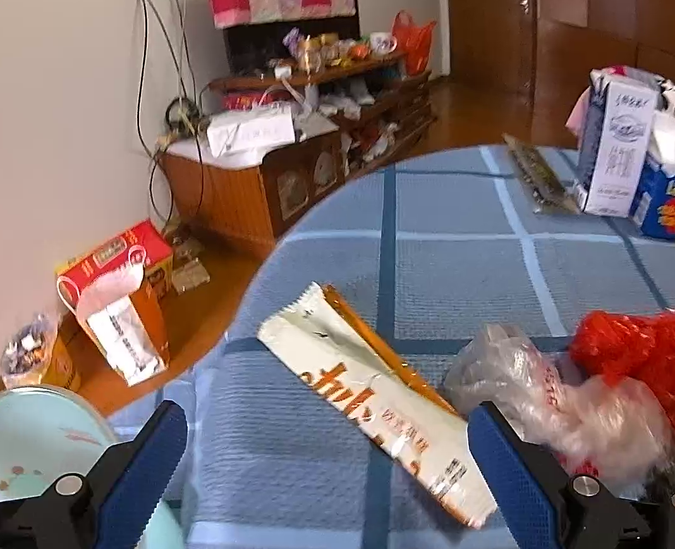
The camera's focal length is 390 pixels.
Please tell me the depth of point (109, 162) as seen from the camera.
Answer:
around 1101 mm
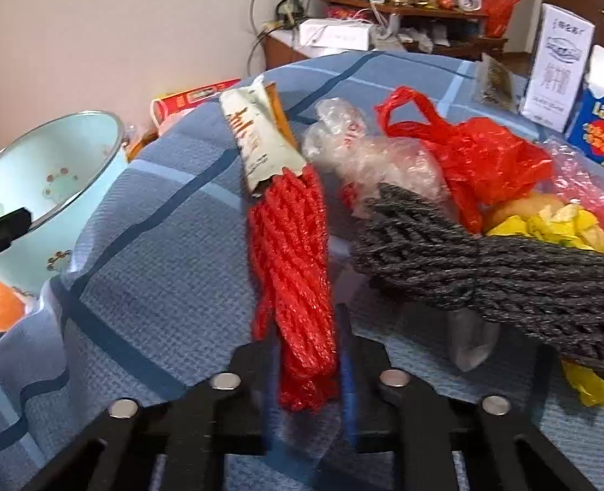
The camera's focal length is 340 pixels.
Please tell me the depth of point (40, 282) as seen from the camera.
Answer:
around 230 mm
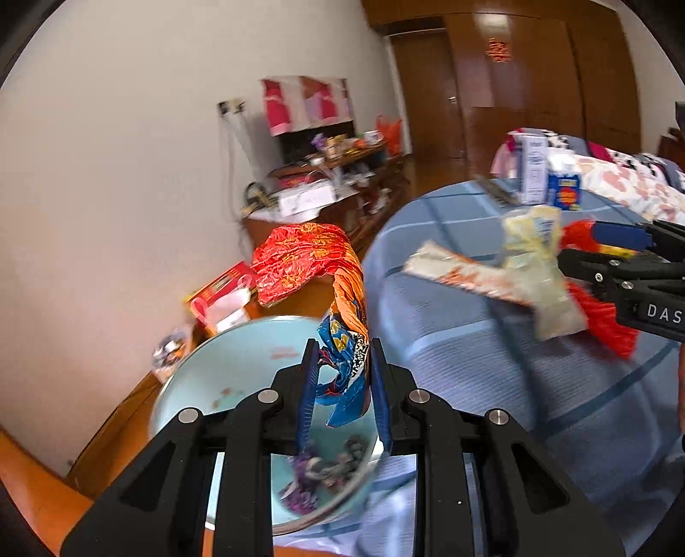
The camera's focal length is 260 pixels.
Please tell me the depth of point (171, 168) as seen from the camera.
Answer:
around 952 mm
